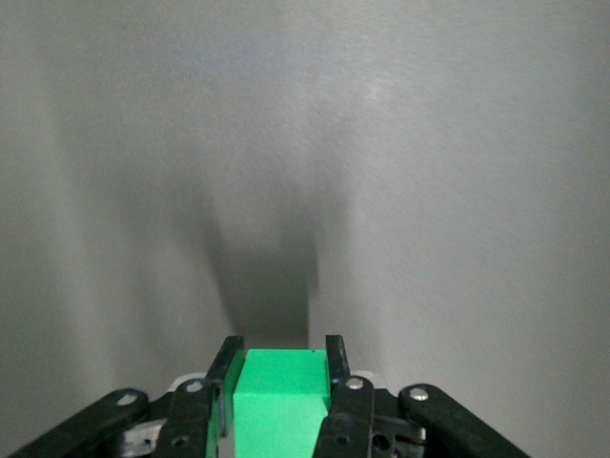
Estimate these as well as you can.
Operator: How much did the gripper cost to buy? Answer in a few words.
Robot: Can't tell from the photo.
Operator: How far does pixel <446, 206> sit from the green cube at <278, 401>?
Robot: Around 11.7 centimetres, point to point.
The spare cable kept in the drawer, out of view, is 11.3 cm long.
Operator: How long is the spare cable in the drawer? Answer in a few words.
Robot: 11.3 cm
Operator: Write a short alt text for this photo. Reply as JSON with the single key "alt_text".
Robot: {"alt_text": "A bright green block held between the black fingers of a gripper, above a plain grey surface"}
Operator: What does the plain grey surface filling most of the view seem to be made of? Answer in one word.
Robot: Metal
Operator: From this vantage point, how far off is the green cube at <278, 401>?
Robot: It's 12.7 centimetres away.
